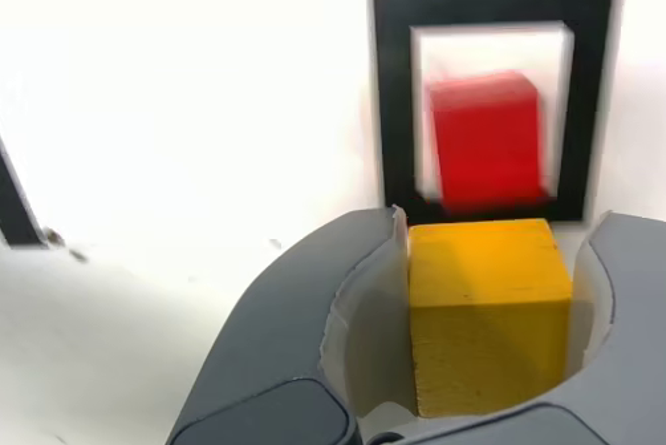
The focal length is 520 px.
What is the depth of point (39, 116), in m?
0.224
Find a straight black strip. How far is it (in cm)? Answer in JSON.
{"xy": [8, 190], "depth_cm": 24.0}
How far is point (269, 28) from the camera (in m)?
0.205
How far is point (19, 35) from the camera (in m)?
0.208
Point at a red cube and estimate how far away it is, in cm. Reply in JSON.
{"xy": [487, 137], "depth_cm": 18.4}
